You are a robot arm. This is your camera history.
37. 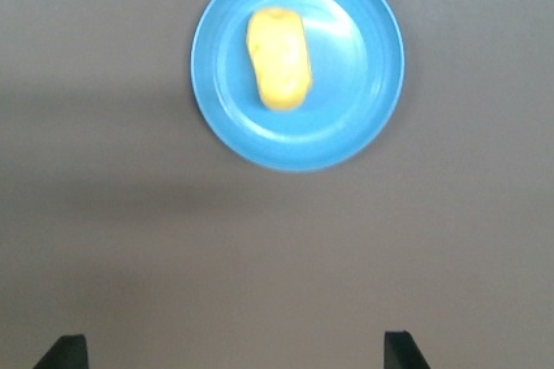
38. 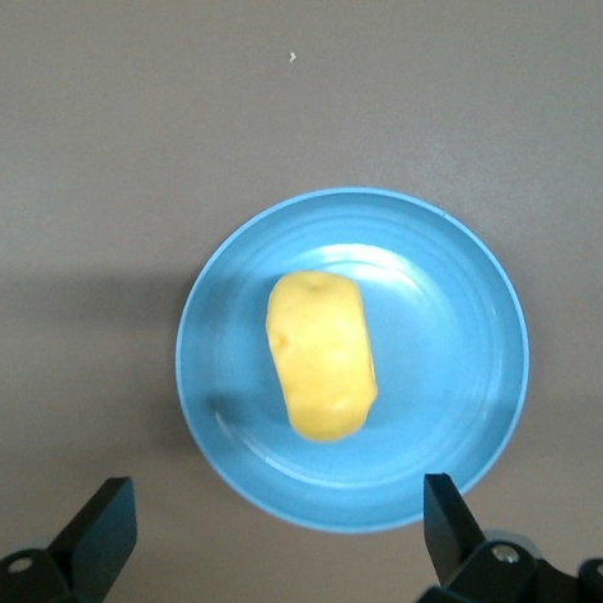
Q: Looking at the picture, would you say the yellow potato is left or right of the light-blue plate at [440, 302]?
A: left
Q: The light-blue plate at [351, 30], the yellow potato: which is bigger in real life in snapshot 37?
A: the light-blue plate
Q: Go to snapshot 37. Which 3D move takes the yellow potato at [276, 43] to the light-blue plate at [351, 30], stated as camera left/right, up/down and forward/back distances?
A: right: 7.1 cm, up: 2.2 cm, forward: 4.0 cm
